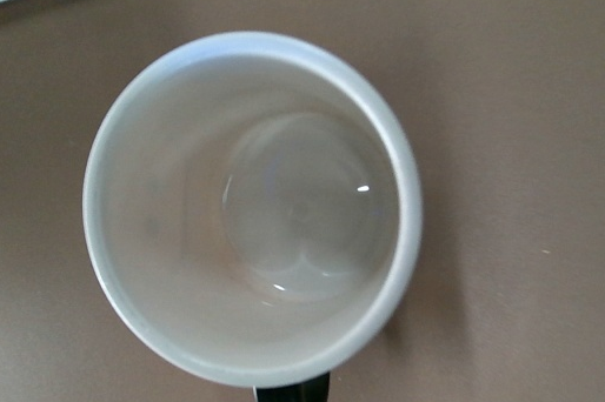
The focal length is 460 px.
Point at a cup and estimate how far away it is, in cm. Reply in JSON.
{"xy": [251, 187], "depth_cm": 21.1}
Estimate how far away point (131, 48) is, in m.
0.211
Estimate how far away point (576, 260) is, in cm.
19.1
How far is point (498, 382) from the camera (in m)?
0.202
